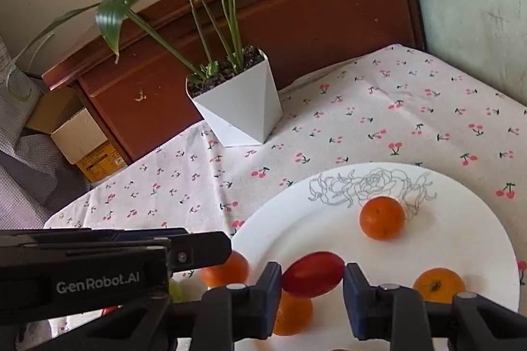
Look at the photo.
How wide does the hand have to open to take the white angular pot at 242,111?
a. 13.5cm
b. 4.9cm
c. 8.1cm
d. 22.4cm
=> c
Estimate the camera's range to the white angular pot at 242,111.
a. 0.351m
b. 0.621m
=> a
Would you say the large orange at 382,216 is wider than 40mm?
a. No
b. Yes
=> a
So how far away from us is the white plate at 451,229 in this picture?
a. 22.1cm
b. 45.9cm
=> a
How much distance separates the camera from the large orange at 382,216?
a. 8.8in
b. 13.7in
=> a
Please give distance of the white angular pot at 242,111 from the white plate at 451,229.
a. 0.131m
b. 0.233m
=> b
